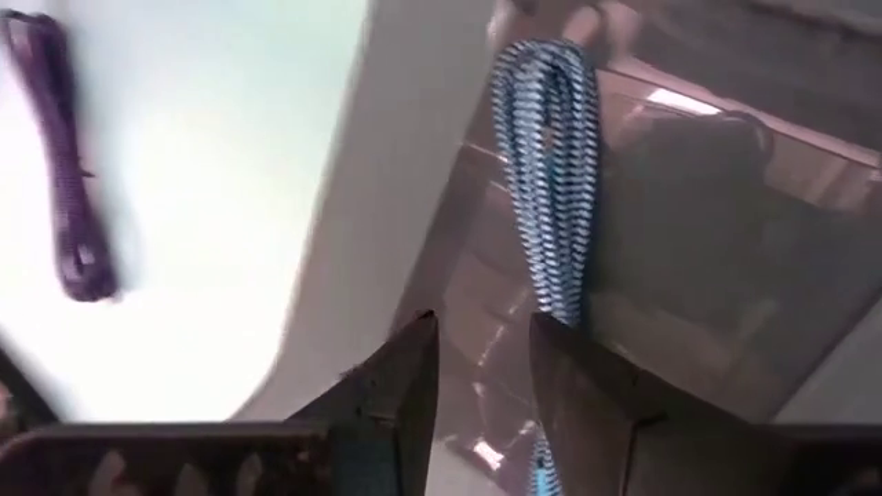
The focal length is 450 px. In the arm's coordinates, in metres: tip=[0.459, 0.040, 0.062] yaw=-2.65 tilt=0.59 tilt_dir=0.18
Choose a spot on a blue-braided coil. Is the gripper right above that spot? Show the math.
Blue-braided coil: at (546, 102)
Spot straight below the gripper: (538, 297)
Gap right in the picture ≈ 0.001 m
Gap up in the picture ≈ 0.057 m
Picture right, in the arm's axes = (cos(yaw), sin(yaw)) = (cos(-2.65), sin(-2.65)) = (-0.882, -0.472)
Picture up, in the arm's axes = (-sin(yaw), cos(yaw)) = (0.472, -0.882)
Move = gap right · picture right + gap up · picture up = 0.001 · (-0.882, -0.472) + 0.057 · (0.472, -0.882) = (0.026, -0.051) m
Goal = tip + move = (0.459, 0.040) + (0.026, -0.051) = (0.485, -0.011) m
Length of the move = √(0.026² + (-0.051)²) = 0.057 m
Lined up (within 0.02 m)? 0.057 ≥ 0.02, so no
